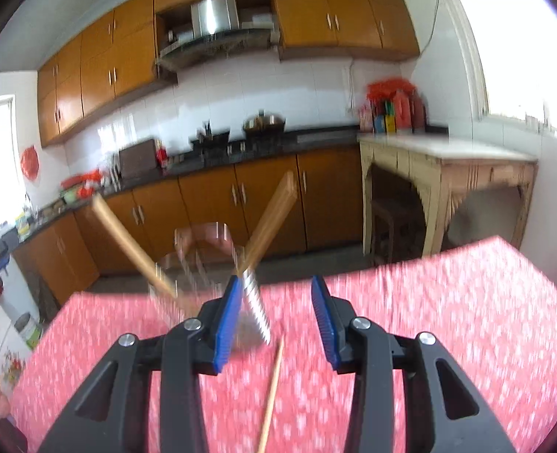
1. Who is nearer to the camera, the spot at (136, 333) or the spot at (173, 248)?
Pretty sure it's the spot at (136, 333).
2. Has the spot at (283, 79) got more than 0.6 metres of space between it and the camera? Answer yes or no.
yes
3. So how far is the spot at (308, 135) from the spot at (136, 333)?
Around 1.73 metres, point to point.
